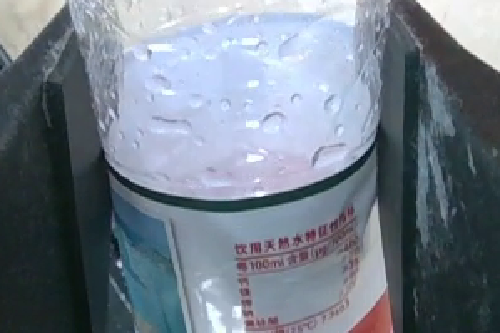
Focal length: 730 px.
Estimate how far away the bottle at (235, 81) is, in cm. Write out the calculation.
Actual span ≈ 4.5 cm
Opposite edges: (91, 84), (379, 79)
Apparent span = sqrt((379 - 91)^2 + (84 - 79)^2) = 288 px
Distance from the camera = focal length * actual span / apparent span = 730 * 4.5 / 288 = 11.4 cm
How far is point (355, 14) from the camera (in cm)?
11.5
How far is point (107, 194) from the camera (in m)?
0.119
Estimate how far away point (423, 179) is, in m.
0.095
